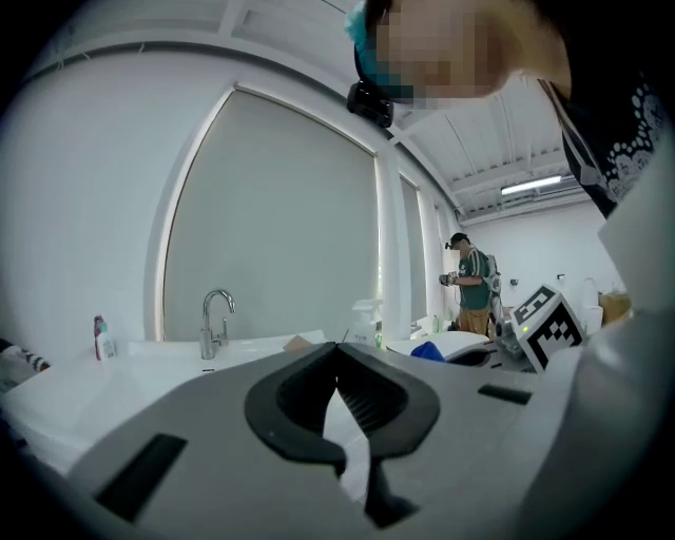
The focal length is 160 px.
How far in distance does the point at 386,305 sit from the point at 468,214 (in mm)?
3455

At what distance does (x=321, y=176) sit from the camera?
1055 mm

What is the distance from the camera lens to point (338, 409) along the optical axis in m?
0.252

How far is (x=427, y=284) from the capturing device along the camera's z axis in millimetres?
2155

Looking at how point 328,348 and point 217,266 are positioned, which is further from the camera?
point 217,266

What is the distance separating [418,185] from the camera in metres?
2.103

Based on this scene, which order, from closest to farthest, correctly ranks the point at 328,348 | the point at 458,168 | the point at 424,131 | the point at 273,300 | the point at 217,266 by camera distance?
1. the point at 328,348
2. the point at 217,266
3. the point at 273,300
4. the point at 424,131
5. the point at 458,168

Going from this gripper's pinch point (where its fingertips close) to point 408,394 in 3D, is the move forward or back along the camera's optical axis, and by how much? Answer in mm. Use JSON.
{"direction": "back", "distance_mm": 62}

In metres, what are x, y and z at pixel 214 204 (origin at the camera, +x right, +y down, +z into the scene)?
(-0.620, -0.323, 0.655)

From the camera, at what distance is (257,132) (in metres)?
0.768

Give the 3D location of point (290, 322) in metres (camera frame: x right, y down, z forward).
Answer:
(-0.275, 0.318, 0.884)

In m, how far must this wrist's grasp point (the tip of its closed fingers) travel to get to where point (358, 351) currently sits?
0.018

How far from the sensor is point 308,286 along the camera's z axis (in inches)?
38.23

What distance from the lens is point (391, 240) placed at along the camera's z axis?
145.1 centimetres

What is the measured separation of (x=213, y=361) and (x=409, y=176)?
2.635m

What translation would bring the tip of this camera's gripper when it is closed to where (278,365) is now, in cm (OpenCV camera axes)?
(-3.8, -0.3, -3.8)

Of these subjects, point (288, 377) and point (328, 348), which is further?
point (328, 348)

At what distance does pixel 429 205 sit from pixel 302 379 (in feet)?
8.602

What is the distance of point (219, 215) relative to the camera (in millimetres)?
674

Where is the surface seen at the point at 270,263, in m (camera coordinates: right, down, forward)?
(-0.367, -0.026, 0.833)

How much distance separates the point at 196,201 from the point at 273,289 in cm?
61.1

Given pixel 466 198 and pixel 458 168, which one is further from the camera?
pixel 466 198

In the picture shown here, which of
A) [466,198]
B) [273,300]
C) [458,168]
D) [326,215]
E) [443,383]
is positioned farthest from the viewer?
[466,198]

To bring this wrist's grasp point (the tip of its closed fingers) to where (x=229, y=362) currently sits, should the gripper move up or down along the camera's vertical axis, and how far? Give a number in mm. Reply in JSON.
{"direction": "down", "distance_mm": 257}

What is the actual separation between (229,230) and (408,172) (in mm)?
2196

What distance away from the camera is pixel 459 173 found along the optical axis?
7.007 feet

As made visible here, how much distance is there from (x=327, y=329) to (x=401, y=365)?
1039 millimetres
